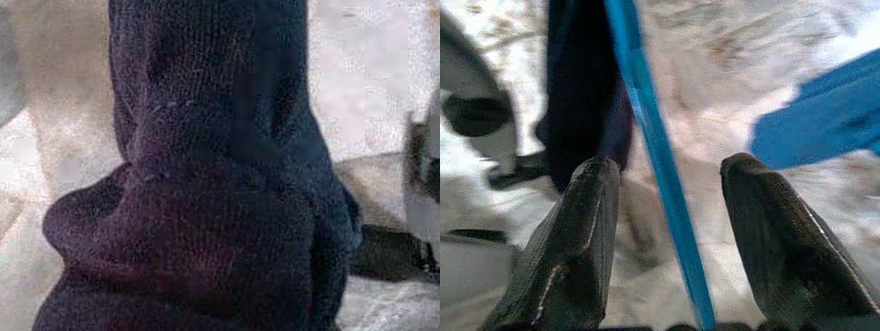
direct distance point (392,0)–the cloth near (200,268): 88 centimeters
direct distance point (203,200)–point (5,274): 75 centimeters
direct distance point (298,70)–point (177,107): 2 centimeters
